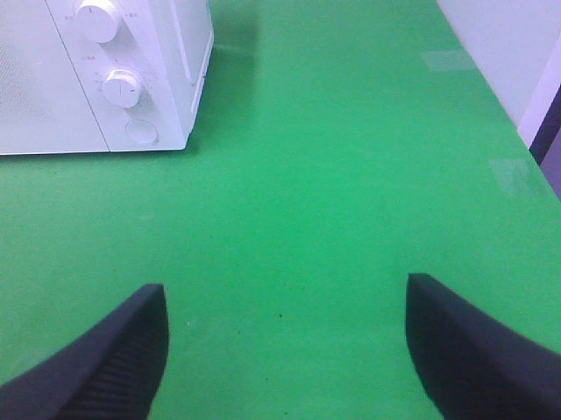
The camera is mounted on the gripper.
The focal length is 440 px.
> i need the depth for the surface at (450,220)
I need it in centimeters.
About 45.9 centimeters.
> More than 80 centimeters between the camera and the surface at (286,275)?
No
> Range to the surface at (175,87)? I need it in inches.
Looks like 19.2 inches.
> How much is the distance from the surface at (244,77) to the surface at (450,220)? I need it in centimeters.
36.8 centimeters
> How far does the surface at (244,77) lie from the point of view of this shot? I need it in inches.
It's 26.0 inches away.
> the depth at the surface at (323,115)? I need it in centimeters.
I'd say 59.0 centimeters.
